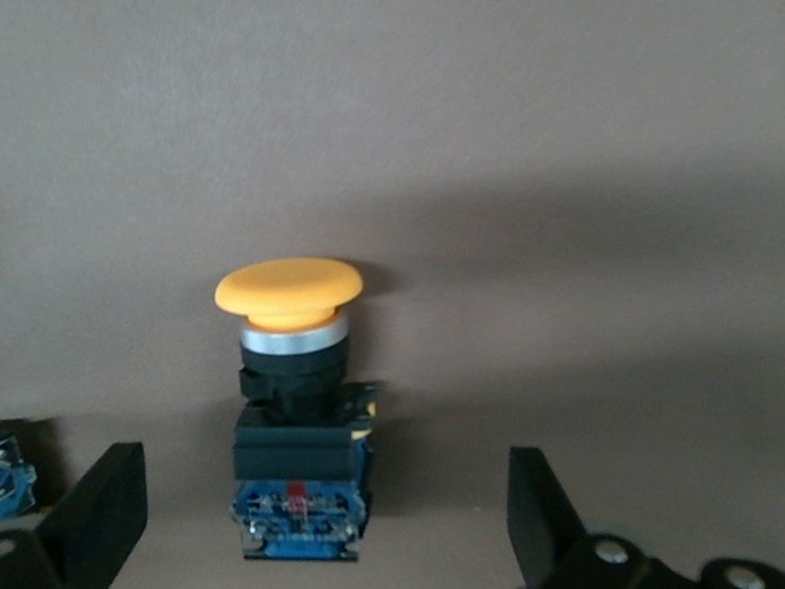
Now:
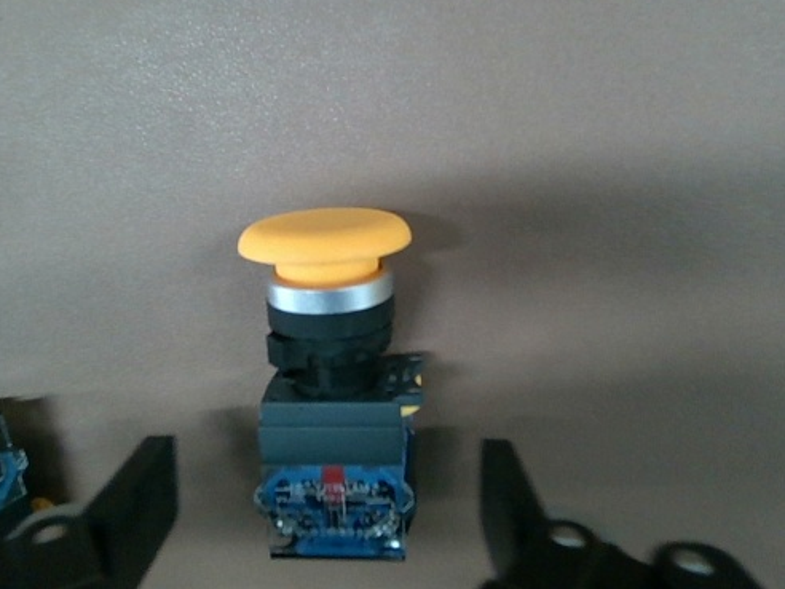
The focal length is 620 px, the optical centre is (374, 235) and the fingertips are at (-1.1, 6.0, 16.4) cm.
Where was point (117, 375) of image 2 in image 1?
[114, 400]
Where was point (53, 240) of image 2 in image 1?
[58, 281]
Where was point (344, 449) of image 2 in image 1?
[304, 467]
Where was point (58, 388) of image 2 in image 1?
[63, 411]
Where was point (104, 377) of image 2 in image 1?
[103, 401]
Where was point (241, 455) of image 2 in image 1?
[223, 469]
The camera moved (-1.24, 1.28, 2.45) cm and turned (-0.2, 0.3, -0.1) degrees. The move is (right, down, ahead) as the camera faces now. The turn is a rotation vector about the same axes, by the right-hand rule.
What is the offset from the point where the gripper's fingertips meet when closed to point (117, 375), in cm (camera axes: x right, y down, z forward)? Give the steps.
Same point in image 1: (114, 400)
Lens distortion: small
Without the rotation = (114, 400) rotated by (0.2, -0.3, 0.1) degrees = (110, 398)
Disparity in y = 398 - 375 = 23 px
Pixels from centre = 398 - 235 = 163 px
Depth = (focal length × move down - pixels from centre × move ahead) / disparity = (620 × 1.28 - 163 × 2.45) / 23 = (793.6 - 399.35) / 23 = 394.25 / 23 = 17.1 cm
Right of the camera = (x - centre x) × depth / focal length = (117 - 374) × 17.1 / 620 = -7.1 cm
Down from the camera = (y - centre y) × depth / focal length = (375 - 235) × 17.1 / 620 = 3.9 cm
From the fingertips = (right, down, depth) - fingertips = (-7.1, 3.9, 17.1) - (-1.1, 6.0, 16.4) = (-6.0, -2.1, 0.7) cm
Is that point where the fingertips would close? no
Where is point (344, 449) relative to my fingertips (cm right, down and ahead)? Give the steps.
Same point in image 1: (304, 467)
Lens distortion: small
Without the rotation = (304, 467) rotated by (0.2, -0.3, 0.1) degrees = (300, 465)
Disparity in x = 300 - 344 = -44 px
Pixels from centre = 300 - 374 = -74 px
Depth = (focal length × move right - pixels from centre × move ahead) / disparity = (620 × (-1.24) - (-74) × 2.45) / (-44) = (-768.8 - (-181.3)) / (-44) = -587.5 / (-44) = 13.4 cm
Right of the camera = (x - centre x) × depth / focal length = (344 - 374) × 13.4 / 620 = -0.6 cm
Down from the camera = (y - centre y) × depth / focal length = (449 - 235) × 13.4 / 620 = 4.6 cm
From the fingertips = (right, down, depth) - fingertips = (-0.6, 4.6, 13.4) - (-1.1, 6.0, 16.4) = (0.5, -1.4, -3.0) cm
Is that point where the fingertips would close? maybe
